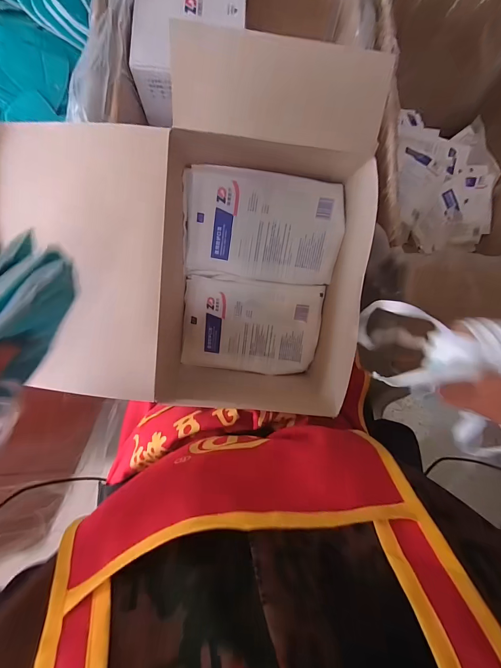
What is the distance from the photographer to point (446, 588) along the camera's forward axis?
0.151m

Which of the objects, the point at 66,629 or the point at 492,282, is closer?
the point at 66,629

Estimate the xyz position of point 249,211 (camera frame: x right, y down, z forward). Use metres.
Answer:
(-0.001, -0.153, 0.375)

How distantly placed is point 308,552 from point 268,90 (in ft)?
1.199

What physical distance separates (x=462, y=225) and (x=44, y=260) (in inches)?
37.59

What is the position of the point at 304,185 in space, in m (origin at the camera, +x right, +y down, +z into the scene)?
(0.064, -0.179, 0.360)

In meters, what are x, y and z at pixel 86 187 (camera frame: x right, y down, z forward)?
(-0.152, -0.136, 0.280)

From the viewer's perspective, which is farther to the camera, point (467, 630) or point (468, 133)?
point (468, 133)

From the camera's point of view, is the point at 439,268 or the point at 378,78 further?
the point at 439,268

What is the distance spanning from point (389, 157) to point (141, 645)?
0.658 m

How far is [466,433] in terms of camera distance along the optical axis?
202 millimetres

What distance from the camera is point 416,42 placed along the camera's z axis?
654 millimetres

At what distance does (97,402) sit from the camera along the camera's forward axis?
58.6 cm

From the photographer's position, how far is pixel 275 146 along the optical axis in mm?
310

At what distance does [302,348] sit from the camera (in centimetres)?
44.1

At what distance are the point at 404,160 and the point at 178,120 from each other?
0.591 metres

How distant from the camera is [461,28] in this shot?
0.625 meters

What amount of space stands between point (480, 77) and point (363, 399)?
85.7 cm

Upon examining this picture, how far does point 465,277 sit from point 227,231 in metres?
0.384

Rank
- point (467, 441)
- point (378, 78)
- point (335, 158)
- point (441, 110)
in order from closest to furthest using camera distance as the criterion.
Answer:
1. point (467, 441)
2. point (378, 78)
3. point (335, 158)
4. point (441, 110)

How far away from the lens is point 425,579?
15.5 centimetres

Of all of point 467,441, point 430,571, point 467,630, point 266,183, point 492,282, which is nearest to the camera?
point 467,630

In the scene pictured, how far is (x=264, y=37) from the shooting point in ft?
0.836
